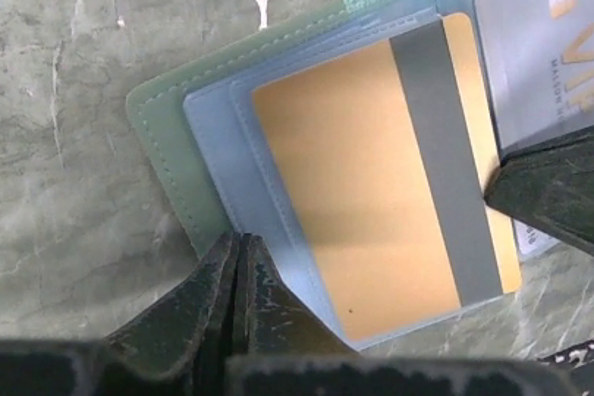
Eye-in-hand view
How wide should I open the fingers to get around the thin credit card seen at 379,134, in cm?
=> About 5.7 cm across.
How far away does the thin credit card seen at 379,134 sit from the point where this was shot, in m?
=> Its depth is about 0.148 m.
